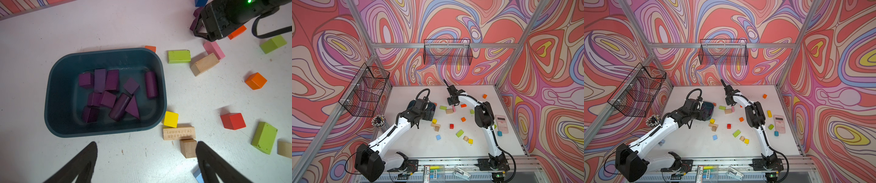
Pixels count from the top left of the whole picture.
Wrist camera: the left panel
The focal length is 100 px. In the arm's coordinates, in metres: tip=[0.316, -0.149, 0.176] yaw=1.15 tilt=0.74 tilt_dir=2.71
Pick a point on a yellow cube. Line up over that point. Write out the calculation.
Yellow cube: pixel (171, 119)
Spot straight below the gripper: (146, 131)
Error right in the image ≈ 0.056 m
Error up in the image ≈ 0.025 m
Image right, in the arm's axes = (cos(yaw), sin(yaw)) = (cos(1.15), sin(1.15)) = (0.408, 0.913)
Image up, in the arm's axes = (-sin(yaw), cos(yaw)) = (-0.913, 0.408)
Move = error right · image right + error up · image up = 0.056 · (0.408, 0.913) + 0.025 · (-0.913, 0.408) = (0.000, 0.061) m
New position = tip + move = (0.316, -0.149) + (0.000, 0.061) = (0.316, -0.088) m
Length of the move = √(0.000² + 0.061²) = 0.061 m
Lined up before the move (within 0.02 m)? 0.061 ≥ 0.02, so no
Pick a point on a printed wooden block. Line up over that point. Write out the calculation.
Printed wooden block: pixel (178, 133)
Spot straight below the gripper: (146, 131)
Error right in the image ≈ 0.076 m
Error up in the image ≈ -0.003 m
Image right, in the arm's axes = (cos(yaw), sin(yaw)) = (cos(1.15), sin(1.15)) = (0.408, 0.913)
Image up, in the arm's axes = (-sin(yaw), cos(yaw)) = (-0.913, 0.408)
Move = error right · image right + error up · image up = 0.076 · (0.408, 0.913) + (-0.003) · (-0.913, 0.408) = (0.034, 0.068) m
New position = tip + move = (0.316, -0.149) + (0.034, 0.068) = (0.350, -0.081) m
Length of the move = √(0.034² + 0.068²) = 0.076 m
Lined up before the move (within 0.02 m)? 0.076 ≥ 0.02, so no
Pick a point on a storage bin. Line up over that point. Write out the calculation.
Storage bin: pixel (47, 95)
Spot straight below the gripper: (146, 131)
Error right in the image ≈ -0.200 m
Error up in the image ≈ 0.069 m
Image right, in the arm's axes = (cos(yaw), sin(yaw)) = (cos(1.15), sin(1.15)) = (0.408, 0.913)
Image up, in the arm's axes = (-sin(yaw), cos(yaw)) = (-0.913, 0.408)
Move = error right · image right + error up · image up = -0.200 · (0.408, 0.913) + 0.069 · (-0.913, 0.408) = (-0.145, -0.154) m
New position = tip + move = (0.316, -0.149) + (-0.145, -0.154) = (0.171, -0.303) m
Length of the move = √((-0.145)² + (-0.154)²) = 0.212 m
Lined up before the move (within 0.02 m)? 0.212 ≥ 0.02, so no
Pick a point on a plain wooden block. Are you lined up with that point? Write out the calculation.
Plain wooden block: pixel (188, 149)
Spot straight below the gripper: (146, 131)
Error right in the image ≈ 0.088 m
Error up in the image ≈ -0.033 m
Image right, in the arm's axes = (cos(yaw), sin(yaw)) = (cos(1.15), sin(1.15)) = (0.408, 0.913)
Image up, in the arm's axes = (-sin(yaw), cos(yaw)) = (-0.913, 0.408)
Move = error right · image right + error up · image up = 0.088 · (0.408, 0.913) + (-0.033) · (-0.913, 0.408) = (0.066, 0.067) m
New position = tip + move = (0.316, -0.149) + (0.066, 0.067) = (0.382, -0.082) m
Length of the move = √(0.066² + 0.067²) = 0.094 m
Lined up (within 0.02 m)? 0.094 ≥ 0.02, so no
